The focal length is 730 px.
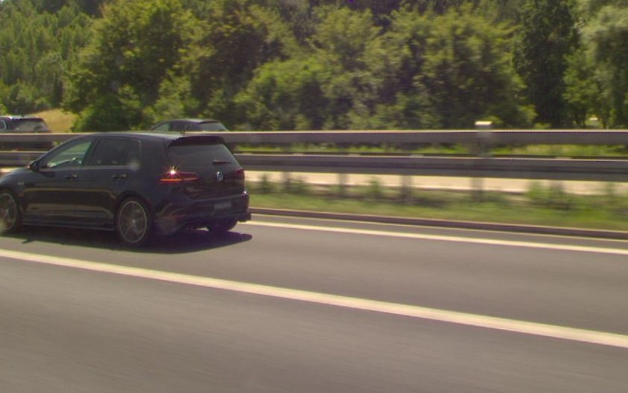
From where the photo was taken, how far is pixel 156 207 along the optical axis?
30.3ft

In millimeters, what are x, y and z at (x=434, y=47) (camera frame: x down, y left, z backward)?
(-6478, -5498, -32482)

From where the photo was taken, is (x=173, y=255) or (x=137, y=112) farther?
(x=137, y=112)

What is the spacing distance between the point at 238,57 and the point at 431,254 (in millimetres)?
31640

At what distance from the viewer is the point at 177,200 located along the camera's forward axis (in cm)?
894

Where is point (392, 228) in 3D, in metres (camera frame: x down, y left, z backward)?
(0.45, -1.17, -10.89)

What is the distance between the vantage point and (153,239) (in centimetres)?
1021

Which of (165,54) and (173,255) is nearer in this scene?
(173,255)

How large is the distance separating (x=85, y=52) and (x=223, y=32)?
13.7 metres

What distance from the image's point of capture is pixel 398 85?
3346cm

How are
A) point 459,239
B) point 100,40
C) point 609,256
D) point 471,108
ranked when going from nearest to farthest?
point 609,256, point 459,239, point 471,108, point 100,40

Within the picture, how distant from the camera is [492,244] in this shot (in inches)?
372

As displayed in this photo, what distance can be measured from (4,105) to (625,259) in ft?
210

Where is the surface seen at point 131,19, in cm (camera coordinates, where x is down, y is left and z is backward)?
(-1051, 1118, -4496)

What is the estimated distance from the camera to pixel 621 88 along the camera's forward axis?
45.0 meters

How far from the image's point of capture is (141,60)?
4387 centimetres

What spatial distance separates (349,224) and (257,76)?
26.7 m

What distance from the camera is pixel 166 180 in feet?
30.0

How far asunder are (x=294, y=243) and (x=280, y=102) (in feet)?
85.8

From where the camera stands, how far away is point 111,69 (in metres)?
43.9

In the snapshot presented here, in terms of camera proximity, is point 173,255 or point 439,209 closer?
point 173,255

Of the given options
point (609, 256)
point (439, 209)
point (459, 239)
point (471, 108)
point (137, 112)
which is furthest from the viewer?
point (137, 112)

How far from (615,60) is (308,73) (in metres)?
23.3
